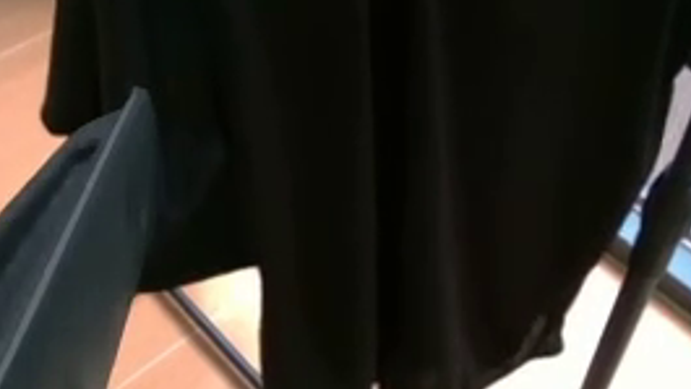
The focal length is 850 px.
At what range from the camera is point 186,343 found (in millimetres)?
1328

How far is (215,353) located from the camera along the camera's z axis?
131.7cm

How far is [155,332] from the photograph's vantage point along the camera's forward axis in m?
1.34

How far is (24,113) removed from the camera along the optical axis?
1603 mm

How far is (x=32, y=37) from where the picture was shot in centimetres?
174.1
